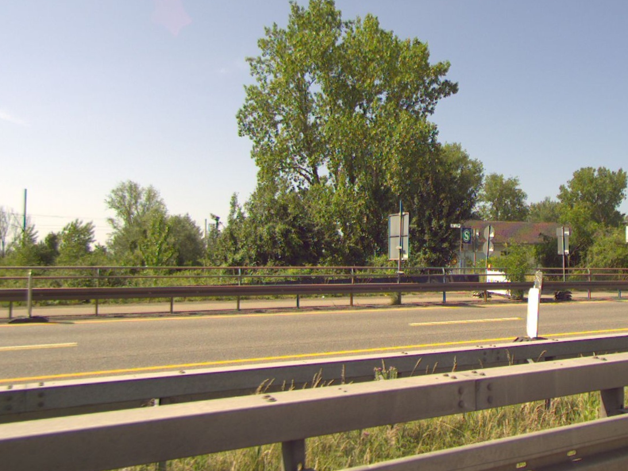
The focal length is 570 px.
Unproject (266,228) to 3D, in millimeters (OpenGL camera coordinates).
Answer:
(-2142, 297, -26912)

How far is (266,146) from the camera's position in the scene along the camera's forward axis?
3770 cm

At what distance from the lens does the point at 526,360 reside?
6162 mm

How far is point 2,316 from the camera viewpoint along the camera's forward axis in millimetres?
14839

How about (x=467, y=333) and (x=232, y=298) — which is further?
(x=232, y=298)

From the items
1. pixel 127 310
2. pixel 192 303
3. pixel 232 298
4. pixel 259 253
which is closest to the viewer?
pixel 127 310

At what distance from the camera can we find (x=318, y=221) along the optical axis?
27264 mm

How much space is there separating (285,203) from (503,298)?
11.5 meters

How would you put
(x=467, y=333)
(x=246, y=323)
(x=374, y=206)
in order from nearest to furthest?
(x=467, y=333) < (x=246, y=323) < (x=374, y=206)

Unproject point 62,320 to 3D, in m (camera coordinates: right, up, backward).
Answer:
(-6.05, -2.00, -14.41)

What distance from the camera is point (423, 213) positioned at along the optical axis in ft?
94.1

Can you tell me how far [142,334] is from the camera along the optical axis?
40.6ft

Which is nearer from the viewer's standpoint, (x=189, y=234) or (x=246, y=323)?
(x=246, y=323)

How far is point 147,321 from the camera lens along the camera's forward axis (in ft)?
46.3

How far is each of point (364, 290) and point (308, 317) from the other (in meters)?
8.87

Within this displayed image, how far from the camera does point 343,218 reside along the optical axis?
124 feet

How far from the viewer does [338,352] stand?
412 inches

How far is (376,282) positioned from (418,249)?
29.3ft

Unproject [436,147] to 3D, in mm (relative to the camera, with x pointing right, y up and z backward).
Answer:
(6263, 4345, -28471)

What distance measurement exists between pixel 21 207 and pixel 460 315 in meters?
81.6

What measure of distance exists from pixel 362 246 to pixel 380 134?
6300 mm

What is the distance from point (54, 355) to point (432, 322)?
8.65 m

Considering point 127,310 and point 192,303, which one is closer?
point 127,310
